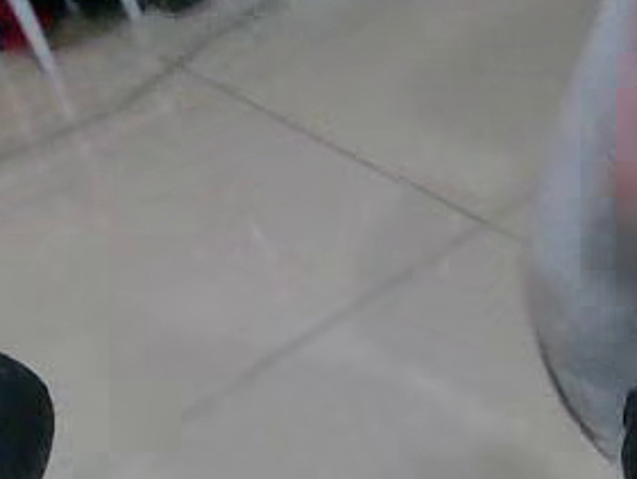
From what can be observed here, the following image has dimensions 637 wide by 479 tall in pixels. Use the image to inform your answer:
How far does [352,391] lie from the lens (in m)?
0.855

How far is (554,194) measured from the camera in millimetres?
728

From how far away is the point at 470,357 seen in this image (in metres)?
0.855

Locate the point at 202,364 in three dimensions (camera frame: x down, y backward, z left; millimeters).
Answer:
(127, -928, 117)

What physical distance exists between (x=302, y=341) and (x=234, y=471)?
161mm

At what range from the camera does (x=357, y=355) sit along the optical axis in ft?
2.917

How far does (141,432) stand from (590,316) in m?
0.433

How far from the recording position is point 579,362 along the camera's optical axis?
2.352 ft

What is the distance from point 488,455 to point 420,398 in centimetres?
9.0

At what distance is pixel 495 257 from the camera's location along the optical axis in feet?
3.119

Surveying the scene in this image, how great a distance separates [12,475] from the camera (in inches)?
3.33

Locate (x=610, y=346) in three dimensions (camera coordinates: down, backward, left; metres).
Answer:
(0.079, -0.685, -0.213)

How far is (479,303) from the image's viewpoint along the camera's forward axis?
0.907 m

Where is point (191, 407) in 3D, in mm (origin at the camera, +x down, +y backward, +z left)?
(164, -884, 123)

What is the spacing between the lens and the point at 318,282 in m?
0.986
